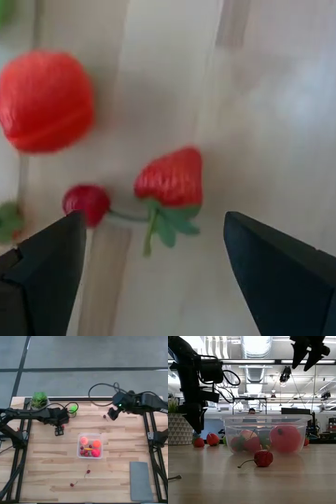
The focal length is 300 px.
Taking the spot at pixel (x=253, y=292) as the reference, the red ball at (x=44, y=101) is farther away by twenty-eight millimetres.
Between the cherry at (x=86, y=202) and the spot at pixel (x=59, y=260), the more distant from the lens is the cherry at (x=86, y=202).
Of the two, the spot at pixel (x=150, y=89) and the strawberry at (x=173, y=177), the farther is the spot at pixel (x=150, y=89).
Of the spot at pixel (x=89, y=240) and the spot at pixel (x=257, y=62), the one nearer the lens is the spot at pixel (x=257, y=62).
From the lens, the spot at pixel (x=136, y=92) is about one hundred forty-nine millimetres away.
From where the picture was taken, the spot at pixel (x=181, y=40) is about one hundred forty-three millimetres away.
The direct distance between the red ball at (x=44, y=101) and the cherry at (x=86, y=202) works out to fifty-two millimetres.
